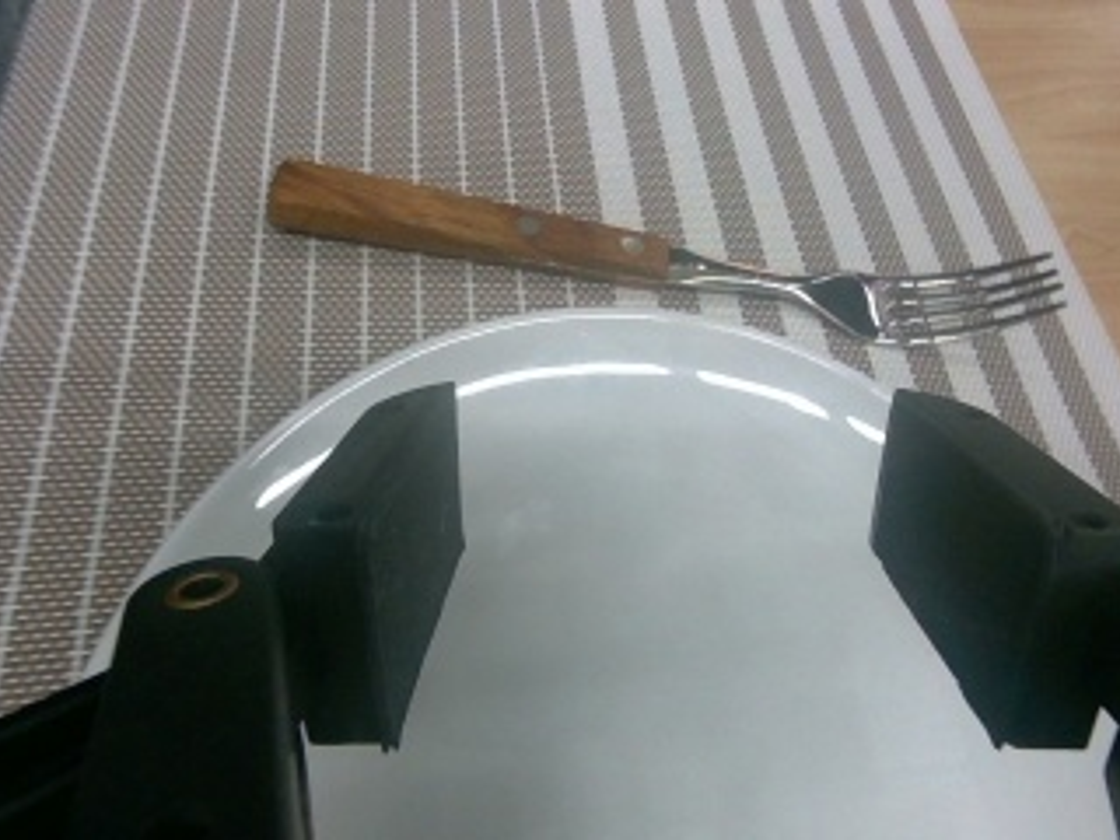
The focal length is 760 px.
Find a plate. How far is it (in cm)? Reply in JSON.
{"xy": [649, 684], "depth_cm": 15.5}
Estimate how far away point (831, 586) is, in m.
0.169
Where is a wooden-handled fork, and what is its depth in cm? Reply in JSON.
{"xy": [561, 246], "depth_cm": 19.0}
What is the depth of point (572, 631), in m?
0.157
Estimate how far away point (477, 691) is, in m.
0.149
